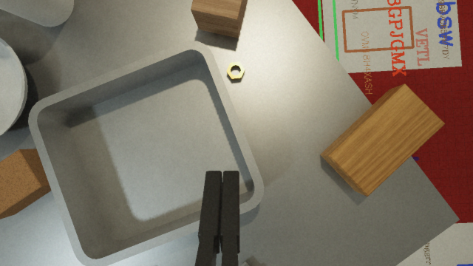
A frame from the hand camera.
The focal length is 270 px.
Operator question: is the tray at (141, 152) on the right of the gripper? no
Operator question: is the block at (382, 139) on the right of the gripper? yes
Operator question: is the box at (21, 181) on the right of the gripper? no
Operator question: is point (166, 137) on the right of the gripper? no
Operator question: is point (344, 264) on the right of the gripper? yes
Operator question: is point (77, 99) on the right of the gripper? no
